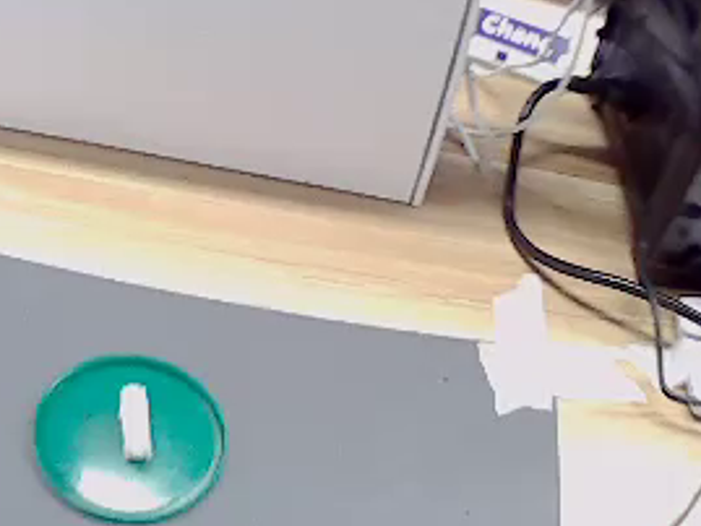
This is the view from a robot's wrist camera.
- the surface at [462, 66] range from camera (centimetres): 34.7
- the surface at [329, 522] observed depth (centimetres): 28.8
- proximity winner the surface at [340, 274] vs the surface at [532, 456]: surface at [532, 456]
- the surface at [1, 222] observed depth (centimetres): 36.5
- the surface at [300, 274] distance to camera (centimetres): 37.9
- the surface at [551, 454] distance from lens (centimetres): 32.5
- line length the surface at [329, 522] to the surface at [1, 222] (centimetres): 23.5
